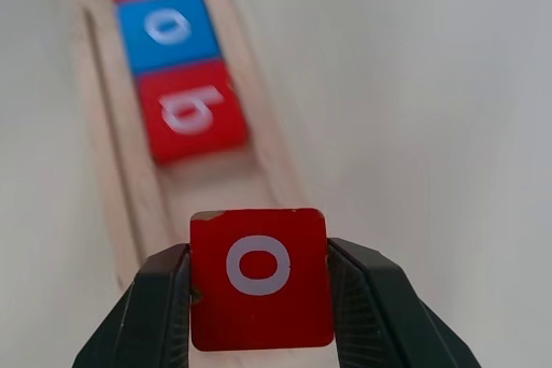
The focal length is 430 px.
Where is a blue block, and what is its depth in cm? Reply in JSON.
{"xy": [168, 31], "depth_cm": 15.9}
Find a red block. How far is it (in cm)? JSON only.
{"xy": [258, 260], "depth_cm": 9.7}
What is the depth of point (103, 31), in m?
0.165
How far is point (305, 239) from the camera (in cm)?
9.7
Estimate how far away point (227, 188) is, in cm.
14.5
